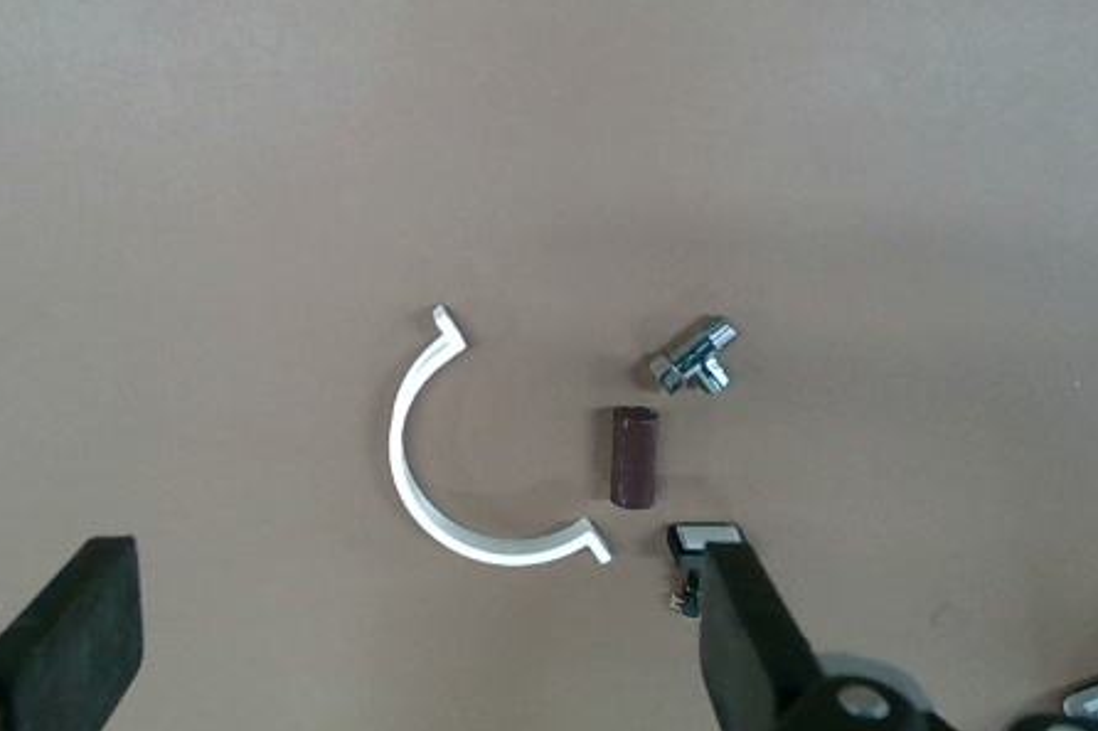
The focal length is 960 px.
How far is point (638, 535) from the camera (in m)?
0.644
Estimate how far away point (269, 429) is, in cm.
62.3
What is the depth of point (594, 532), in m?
0.627
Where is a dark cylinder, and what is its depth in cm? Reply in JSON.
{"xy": [633, 456], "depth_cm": 61.0}
